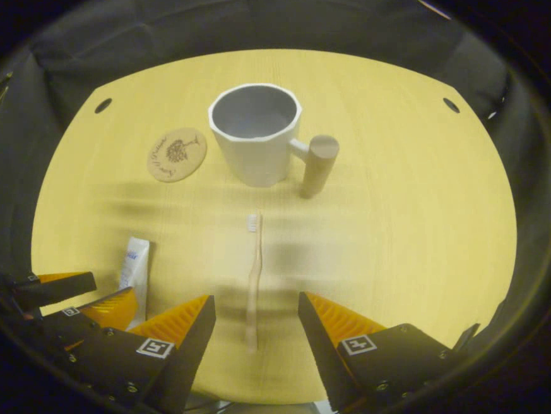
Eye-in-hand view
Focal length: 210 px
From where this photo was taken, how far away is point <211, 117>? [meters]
0.150 meters.
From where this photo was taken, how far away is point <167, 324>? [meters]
0.087 meters.
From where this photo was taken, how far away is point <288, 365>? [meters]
0.172 meters.
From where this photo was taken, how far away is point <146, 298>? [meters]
0.193 meters.
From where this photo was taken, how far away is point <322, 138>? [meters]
0.131 meters.
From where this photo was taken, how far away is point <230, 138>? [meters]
0.144 meters.
